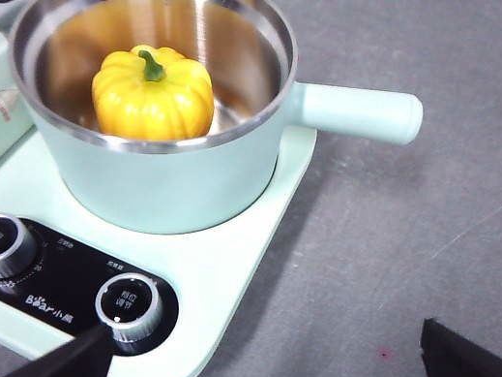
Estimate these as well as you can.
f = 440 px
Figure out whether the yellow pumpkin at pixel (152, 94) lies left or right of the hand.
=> left
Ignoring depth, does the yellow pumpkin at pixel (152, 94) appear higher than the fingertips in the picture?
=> yes
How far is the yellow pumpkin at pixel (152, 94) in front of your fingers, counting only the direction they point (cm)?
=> 18.1
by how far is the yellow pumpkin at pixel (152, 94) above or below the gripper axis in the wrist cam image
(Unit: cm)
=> 5.3 up
